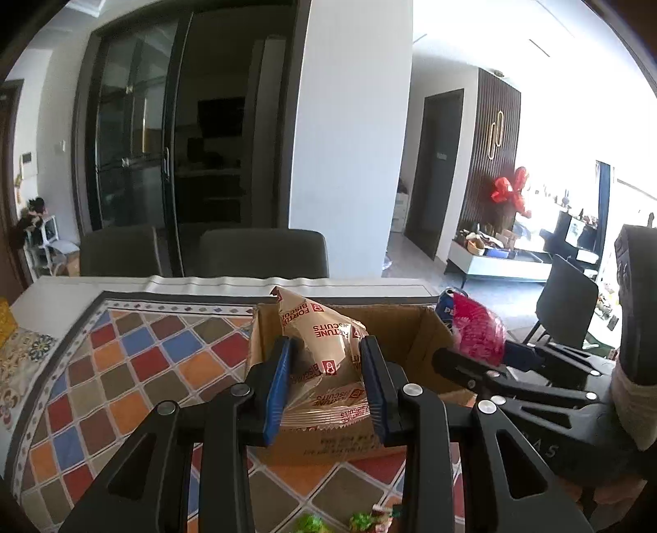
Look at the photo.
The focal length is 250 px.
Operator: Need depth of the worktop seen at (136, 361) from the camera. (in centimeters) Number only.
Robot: 34.4
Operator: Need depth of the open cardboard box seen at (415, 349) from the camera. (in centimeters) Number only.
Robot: 34.9
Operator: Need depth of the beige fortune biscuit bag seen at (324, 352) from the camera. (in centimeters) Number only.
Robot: 11.1
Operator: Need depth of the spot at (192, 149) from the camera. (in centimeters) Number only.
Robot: 270.2
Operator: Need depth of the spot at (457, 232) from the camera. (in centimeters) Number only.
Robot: 233.6
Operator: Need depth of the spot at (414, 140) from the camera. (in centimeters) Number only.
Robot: 301.0
